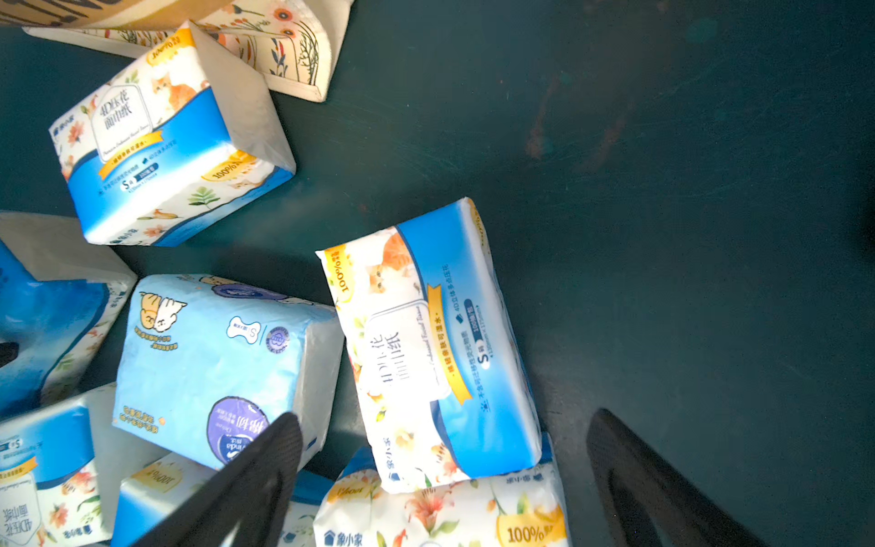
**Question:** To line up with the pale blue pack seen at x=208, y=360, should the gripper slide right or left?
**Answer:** left

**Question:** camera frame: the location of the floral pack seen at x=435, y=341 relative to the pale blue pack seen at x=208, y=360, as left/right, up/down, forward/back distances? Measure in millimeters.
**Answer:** 143 mm to the right; 22 mm up; 39 mm back

